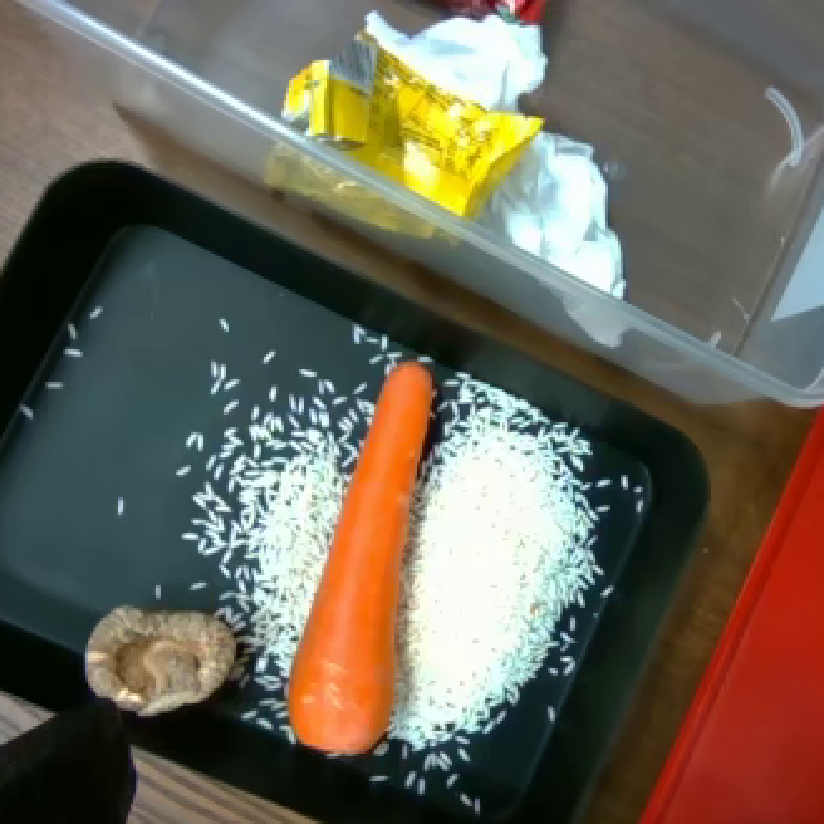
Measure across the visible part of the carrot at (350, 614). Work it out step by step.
Physical size ≈ 13.2 cm
Endpoints: (334, 752), (377, 403)
Size in the image = √((377 - 334)² + (752 - 403)²) = 352 px
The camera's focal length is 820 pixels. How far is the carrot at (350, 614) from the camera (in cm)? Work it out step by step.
Depth = focal length · physical size / size in the image = 820 · 13.2 / 352 = 30.8 cm
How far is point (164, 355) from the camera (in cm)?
32.7
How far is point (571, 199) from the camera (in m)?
0.33
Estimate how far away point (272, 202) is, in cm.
33.8
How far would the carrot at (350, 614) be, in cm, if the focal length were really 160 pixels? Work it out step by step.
Depth = focal length · physical size / size in the image = 160 · 13.2 / 352 = 6.0 cm
